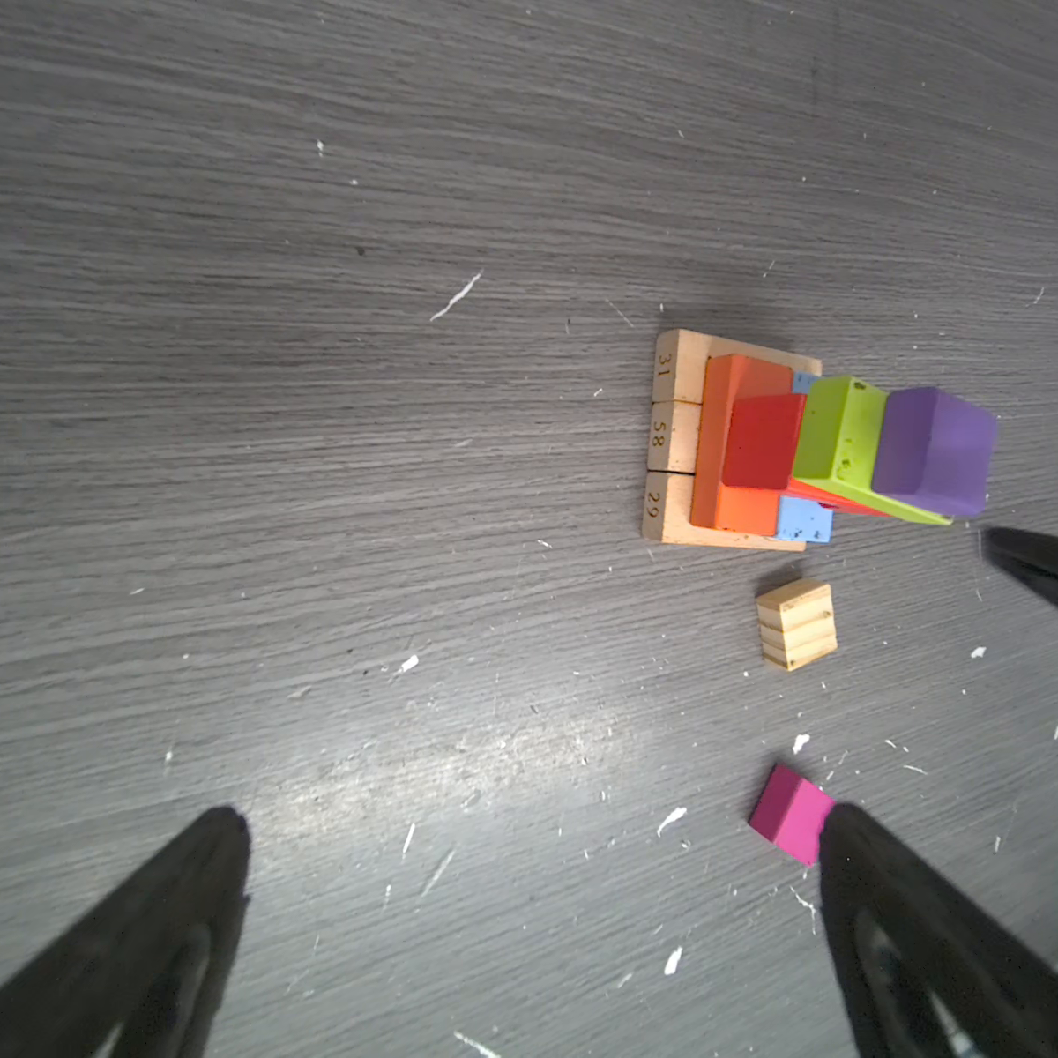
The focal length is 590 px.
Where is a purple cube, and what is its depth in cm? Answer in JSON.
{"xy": [937, 431], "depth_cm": 16.7}
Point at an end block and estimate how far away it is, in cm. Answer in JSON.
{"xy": [790, 813], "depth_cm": 25.8}
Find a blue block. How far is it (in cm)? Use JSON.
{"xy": [801, 519], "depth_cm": 23.0}
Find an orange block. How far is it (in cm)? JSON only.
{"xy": [731, 509], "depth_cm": 21.6}
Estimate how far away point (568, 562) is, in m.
0.22
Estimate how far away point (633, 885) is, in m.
0.24
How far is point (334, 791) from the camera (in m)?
0.19
